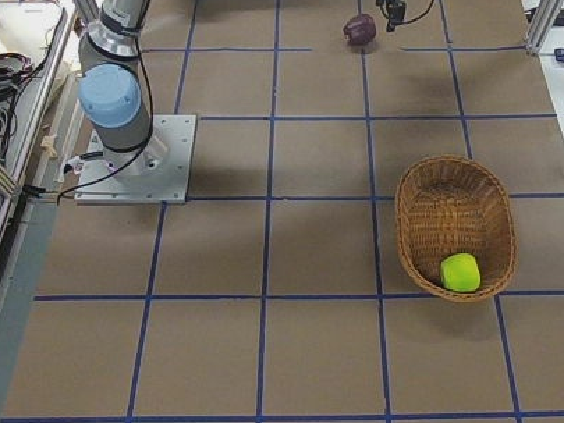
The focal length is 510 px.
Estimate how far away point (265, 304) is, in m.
1.057
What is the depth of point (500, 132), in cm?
127.3
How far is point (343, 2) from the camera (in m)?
1.518
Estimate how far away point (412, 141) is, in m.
1.263
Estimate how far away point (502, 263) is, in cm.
103.8
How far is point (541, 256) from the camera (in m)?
1.104
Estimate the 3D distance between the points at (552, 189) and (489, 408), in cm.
53.1
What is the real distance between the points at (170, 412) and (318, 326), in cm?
32.0
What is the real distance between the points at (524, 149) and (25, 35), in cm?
233.3
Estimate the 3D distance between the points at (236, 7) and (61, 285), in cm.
92.5
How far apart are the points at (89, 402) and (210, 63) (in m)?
0.894
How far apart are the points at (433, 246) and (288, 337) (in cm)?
36.0
